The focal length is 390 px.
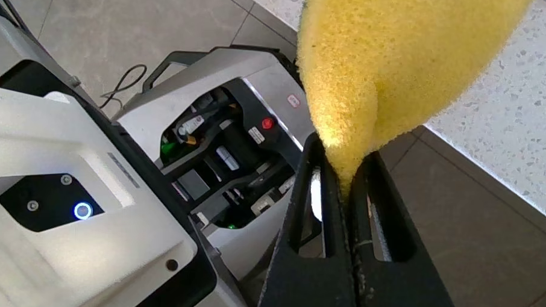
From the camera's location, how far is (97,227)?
256mm

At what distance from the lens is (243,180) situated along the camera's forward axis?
123.3 centimetres

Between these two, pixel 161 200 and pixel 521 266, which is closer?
pixel 161 200

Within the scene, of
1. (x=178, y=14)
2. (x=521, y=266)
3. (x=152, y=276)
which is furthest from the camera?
(x=178, y=14)

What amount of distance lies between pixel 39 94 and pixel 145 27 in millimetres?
1321

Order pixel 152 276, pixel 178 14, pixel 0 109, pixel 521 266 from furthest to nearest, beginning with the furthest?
1. pixel 178 14
2. pixel 521 266
3. pixel 152 276
4. pixel 0 109

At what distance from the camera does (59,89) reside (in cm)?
40.7

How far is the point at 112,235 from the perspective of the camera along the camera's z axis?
265mm

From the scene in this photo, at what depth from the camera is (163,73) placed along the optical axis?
1.363 meters

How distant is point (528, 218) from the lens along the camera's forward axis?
3.826 feet

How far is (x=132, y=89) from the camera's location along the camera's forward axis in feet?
5.455

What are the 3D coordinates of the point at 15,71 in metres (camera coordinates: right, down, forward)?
(-0.247, -0.079, 0.387)

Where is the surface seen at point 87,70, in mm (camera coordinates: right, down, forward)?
(-814, -363, 1749)

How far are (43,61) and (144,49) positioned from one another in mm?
1304

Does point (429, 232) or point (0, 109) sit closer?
point (0, 109)

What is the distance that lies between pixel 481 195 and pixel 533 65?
1.124m

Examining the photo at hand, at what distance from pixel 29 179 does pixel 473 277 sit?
1342 millimetres

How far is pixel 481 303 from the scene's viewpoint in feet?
4.217

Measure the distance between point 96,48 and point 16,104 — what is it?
1.596 m

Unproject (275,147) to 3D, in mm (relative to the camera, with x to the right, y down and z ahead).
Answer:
(3, -15, 1206)

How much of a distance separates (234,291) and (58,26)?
5.865 ft

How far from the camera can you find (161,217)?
0.376 meters
